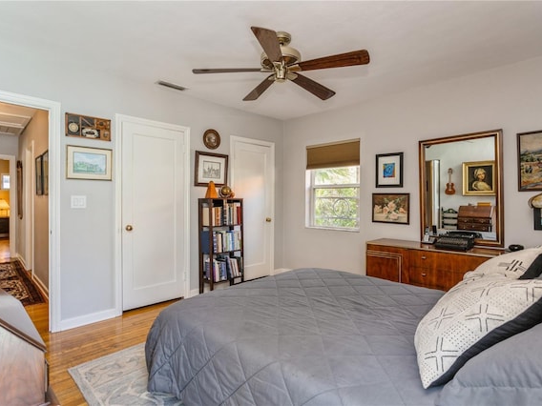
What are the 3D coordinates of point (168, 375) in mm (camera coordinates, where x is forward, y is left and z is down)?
(1745, 561, 949)

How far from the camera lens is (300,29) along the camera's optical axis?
2.44 metres

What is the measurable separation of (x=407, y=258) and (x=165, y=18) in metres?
3.11

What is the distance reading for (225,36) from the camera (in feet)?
8.41

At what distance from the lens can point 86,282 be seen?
320 centimetres

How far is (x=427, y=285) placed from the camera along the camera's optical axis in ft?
10.4

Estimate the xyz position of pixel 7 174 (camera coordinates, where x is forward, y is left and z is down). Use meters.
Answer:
(9.15, 7.51, -0.80)

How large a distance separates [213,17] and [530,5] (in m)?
2.19

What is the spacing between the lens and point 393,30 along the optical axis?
2.46 meters

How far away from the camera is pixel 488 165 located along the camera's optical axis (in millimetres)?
3196

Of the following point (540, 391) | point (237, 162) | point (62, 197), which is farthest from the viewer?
point (237, 162)

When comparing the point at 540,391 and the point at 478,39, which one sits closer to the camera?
the point at 540,391

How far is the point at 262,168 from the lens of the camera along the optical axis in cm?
491

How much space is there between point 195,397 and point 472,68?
367cm

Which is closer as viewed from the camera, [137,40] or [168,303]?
[137,40]

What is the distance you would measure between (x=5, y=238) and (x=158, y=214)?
826 centimetres

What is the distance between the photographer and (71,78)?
310cm

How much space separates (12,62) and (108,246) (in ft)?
6.07

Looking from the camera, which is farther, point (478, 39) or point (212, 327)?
point (478, 39)

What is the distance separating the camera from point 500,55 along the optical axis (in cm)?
287

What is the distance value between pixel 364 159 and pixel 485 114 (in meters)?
1.41

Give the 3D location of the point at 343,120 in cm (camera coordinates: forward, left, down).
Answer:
(444, -101, -116)

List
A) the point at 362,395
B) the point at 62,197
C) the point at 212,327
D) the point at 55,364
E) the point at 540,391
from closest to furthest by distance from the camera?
the point at 540,391, the point at 362,395, the point at 212,327, the point at 55,364, the point at 62,197
